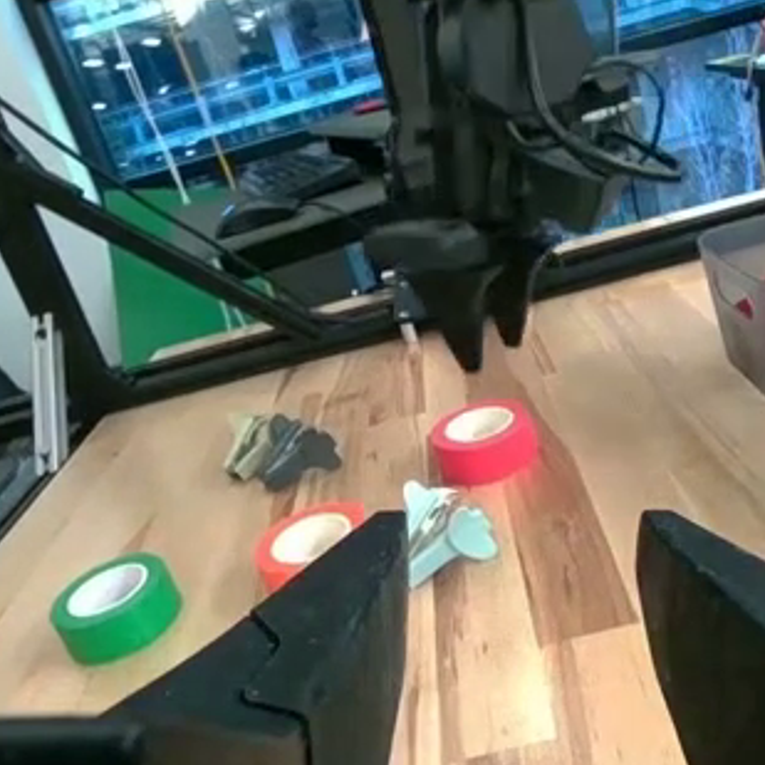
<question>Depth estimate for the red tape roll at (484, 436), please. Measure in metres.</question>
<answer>0.486m</answer>
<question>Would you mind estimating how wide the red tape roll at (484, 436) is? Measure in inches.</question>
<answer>2.5in</answer>
